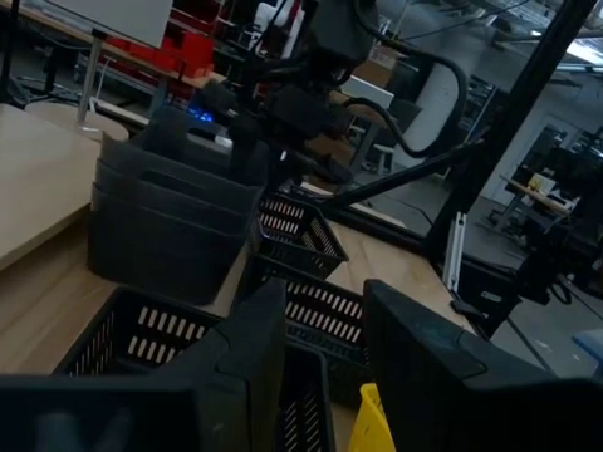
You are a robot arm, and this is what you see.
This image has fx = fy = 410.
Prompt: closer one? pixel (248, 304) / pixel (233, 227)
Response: Pixel (248, 304).

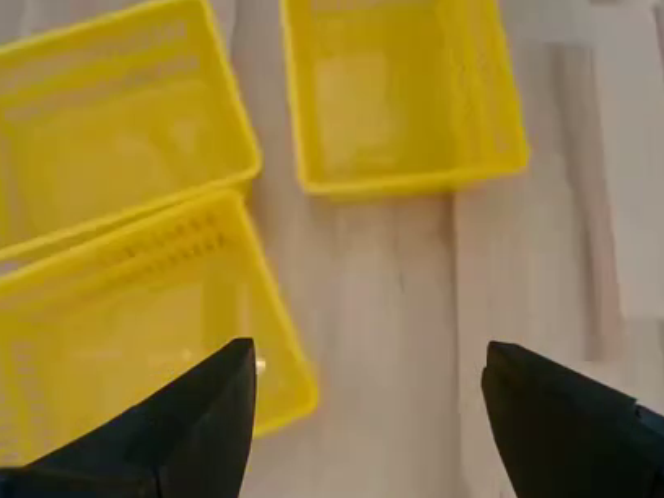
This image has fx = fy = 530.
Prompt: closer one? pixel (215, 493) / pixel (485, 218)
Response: Pixel (215, 493).

